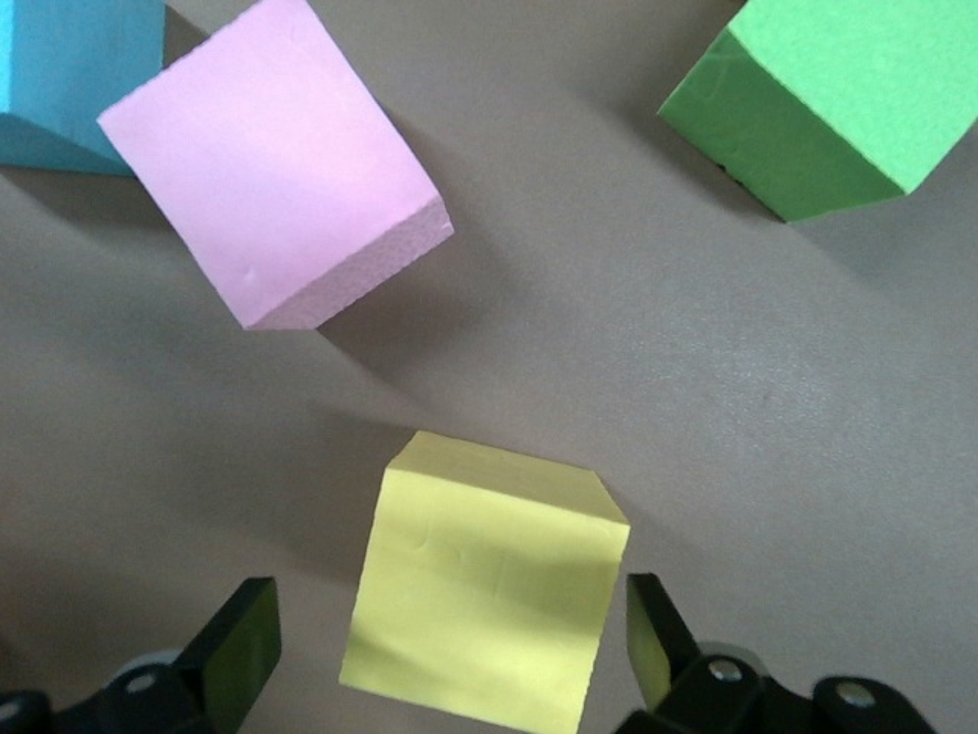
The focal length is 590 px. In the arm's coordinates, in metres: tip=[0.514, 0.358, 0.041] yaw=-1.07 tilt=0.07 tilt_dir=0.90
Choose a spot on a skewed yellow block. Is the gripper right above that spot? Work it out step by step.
Skewed yellow block: pixel (482, 581)
Spot straight below the gripper: (453, 584)
Error right in the picture ≈ 0.009 m
Error up in the picture ≈ 0.006 m
Picture right, in the arm's axes = (cos(yaw), sin(yaw)) = (cos(-1.07), sin(-1.07)) = (0.480, -0.877)
Picture up, in the arm's axes = (-sin(yaw), cos(yaw)) = (0.877, 0.480)
Move = error right × picture right + error up × picture up = 0.009 × (0.480, -0.877) + 0.006 × (0.877, 0.480) = (0.010, -0.005) m
Target = tip + move = (0.514, 0.358) + (0.010, -0.005) = (0.524, 0.353) m
Length of the move = √(0.010² + (-0.005)²) = 0.011 m
Lined up (within 0.02 m)? 0.011 < 0.02, so yes
